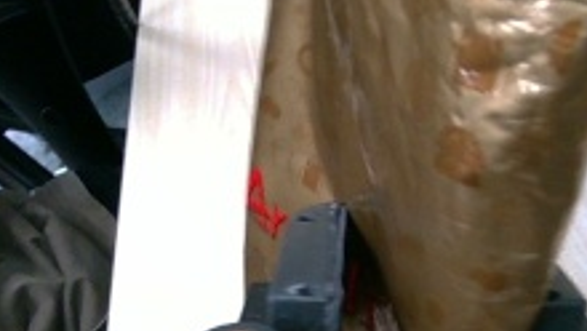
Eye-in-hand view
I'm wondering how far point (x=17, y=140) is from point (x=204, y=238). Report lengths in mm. 1494 mm.
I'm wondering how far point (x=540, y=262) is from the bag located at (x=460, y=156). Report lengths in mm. 17 mm.
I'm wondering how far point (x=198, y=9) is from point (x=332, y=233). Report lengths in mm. 343 mm.
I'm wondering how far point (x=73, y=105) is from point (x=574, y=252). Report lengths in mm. 524 mm.
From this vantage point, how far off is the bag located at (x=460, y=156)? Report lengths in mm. 63 mm.
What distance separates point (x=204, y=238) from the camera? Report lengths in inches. 10.3 in.
